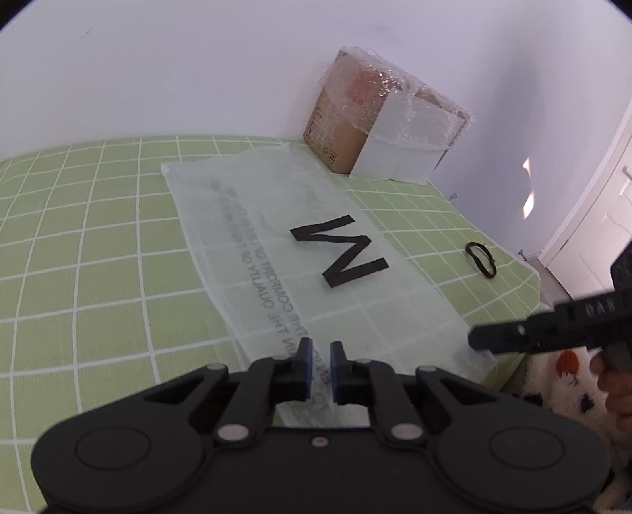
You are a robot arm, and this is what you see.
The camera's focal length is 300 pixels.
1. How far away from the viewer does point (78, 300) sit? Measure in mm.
144 mm.
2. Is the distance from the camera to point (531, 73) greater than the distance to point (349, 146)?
Yes.
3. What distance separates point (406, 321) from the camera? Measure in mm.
222 mm.
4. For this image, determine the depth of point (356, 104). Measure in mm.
325 mm.
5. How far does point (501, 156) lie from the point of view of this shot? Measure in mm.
723 mm.
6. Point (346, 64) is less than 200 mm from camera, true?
No.
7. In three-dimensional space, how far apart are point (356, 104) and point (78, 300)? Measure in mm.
347 mm.
